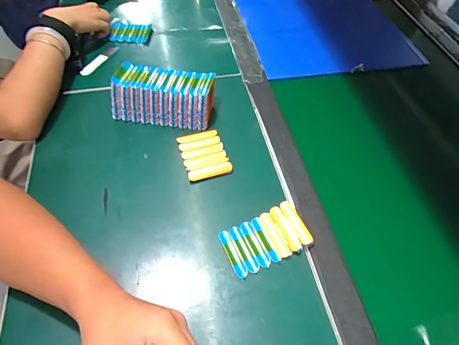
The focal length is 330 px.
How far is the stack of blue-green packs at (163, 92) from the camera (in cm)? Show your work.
Opposite edges: (110, 88), (213, 101)
Actual size ≈ 16.5 cm
Size in the image = √((213 − 110)² + (101 − 88)²) = 104 px
Distance = focal length × actual size / size in the image = 330 × 16.5 / 104 = 52.4 cm
